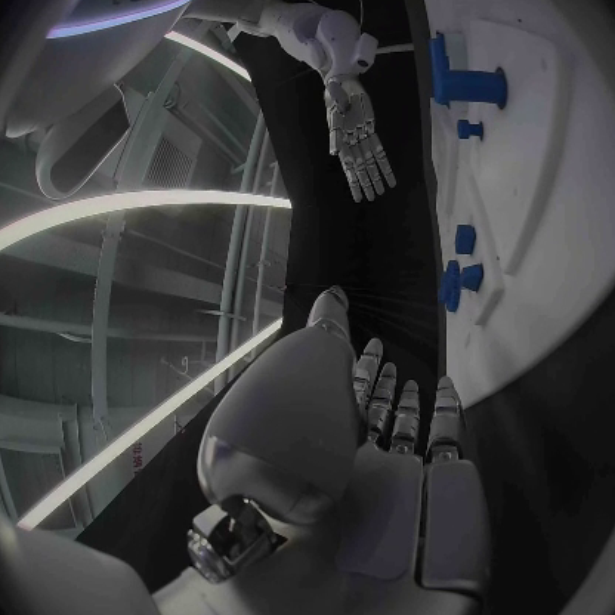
Question: Quick one: the surface at column 457, row 323 nearer the lens than the surface at column 160, row 138?
[A] No
[B] Yes
Answer: B

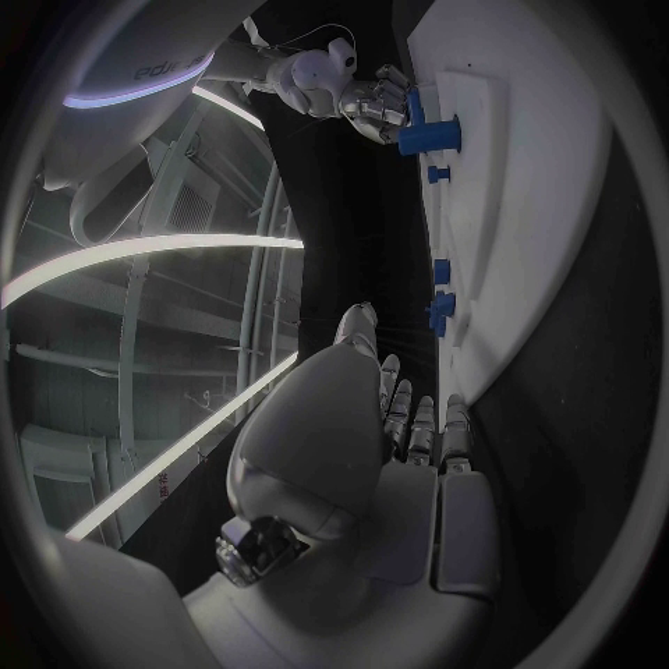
Question: Quick one: the surface at column 282, row 147 nearer the lens than the surface at column 169, row 275?
[A] Yes
[B] No
Answer: A

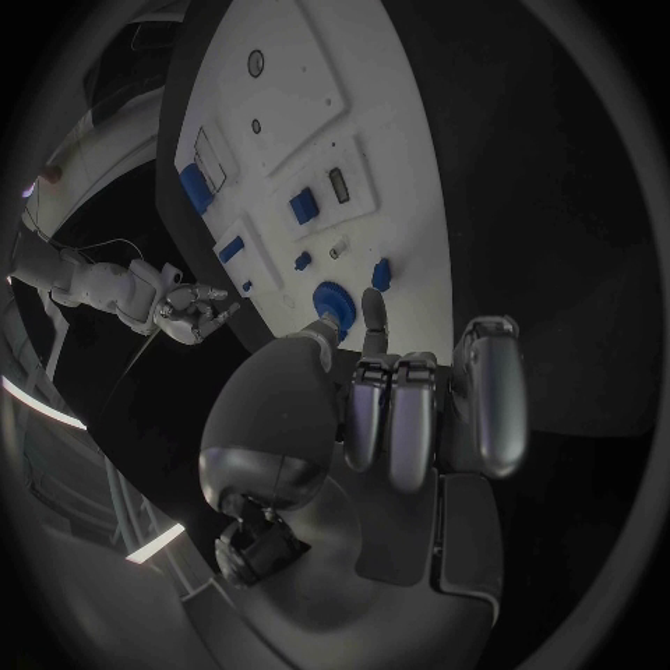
Question: Quick one: the surface at column 325, row 130 nearer the lens than the surface at column 239, row 140?
[A] No
[B] Yes
Answer: B

